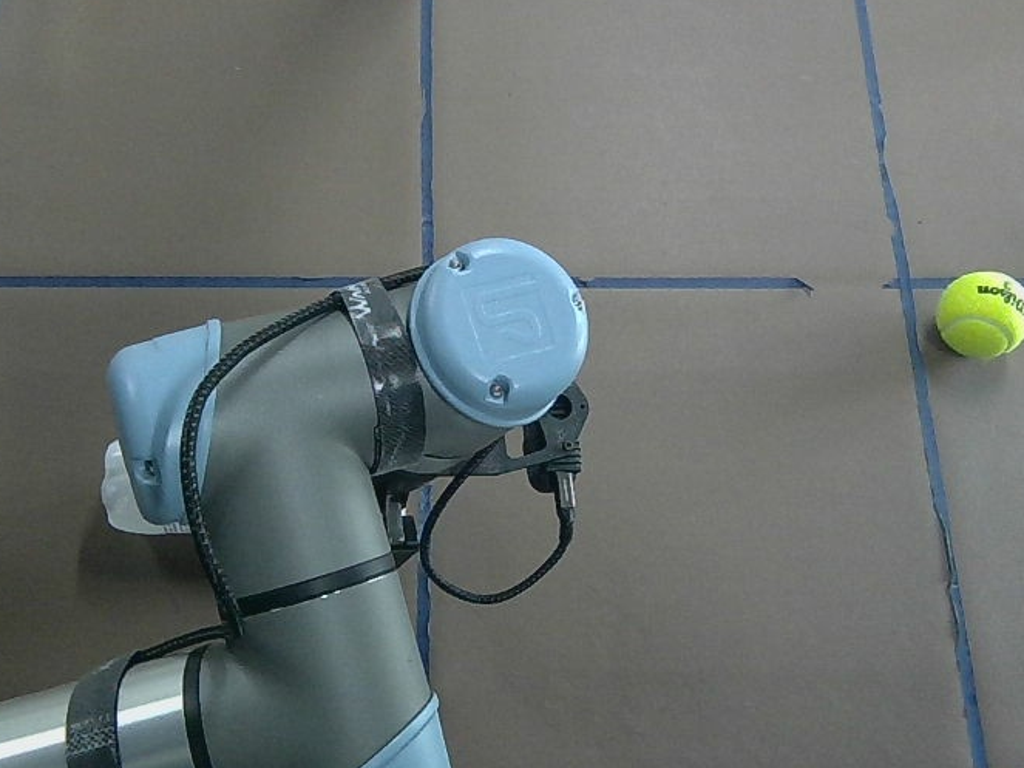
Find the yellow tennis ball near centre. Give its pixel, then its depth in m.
(986, 316), 0.825 m
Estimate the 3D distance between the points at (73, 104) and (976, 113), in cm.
80.3
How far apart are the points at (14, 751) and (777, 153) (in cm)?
77.8
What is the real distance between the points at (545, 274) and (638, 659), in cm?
42.7
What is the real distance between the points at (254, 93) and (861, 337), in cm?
56.6
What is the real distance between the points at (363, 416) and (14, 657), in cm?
48.6
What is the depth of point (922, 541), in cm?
82.4
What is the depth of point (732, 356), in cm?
88.2
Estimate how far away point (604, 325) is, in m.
0.888
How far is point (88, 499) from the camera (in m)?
0.821
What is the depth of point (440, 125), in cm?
94.8
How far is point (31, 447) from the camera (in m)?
0.843
